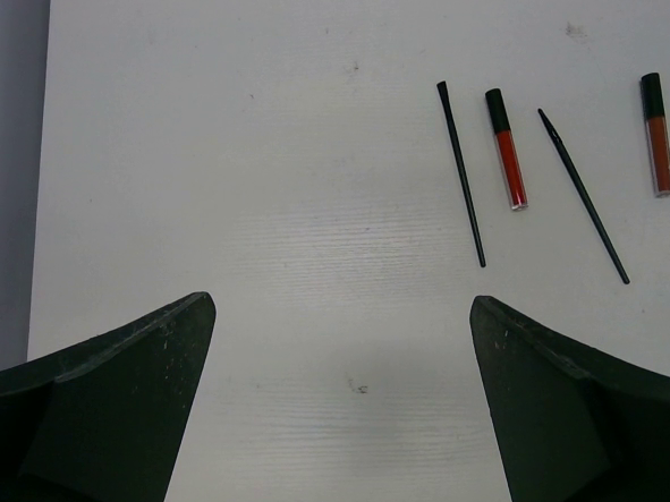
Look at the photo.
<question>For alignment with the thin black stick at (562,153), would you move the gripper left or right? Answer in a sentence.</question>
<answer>The lateral correction needed for the thin black stick at (562,153) is to the right.</answer>
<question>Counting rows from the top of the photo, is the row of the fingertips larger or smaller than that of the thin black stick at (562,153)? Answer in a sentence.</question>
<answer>The row number is larger for the fingertips.</answer>
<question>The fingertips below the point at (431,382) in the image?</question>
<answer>No.</answer>
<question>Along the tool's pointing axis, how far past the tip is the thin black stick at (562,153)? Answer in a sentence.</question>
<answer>Measured along the approach axis, the fingertips are short of the thin black stick at (562,153) by 21.4 centimeters.</answer>
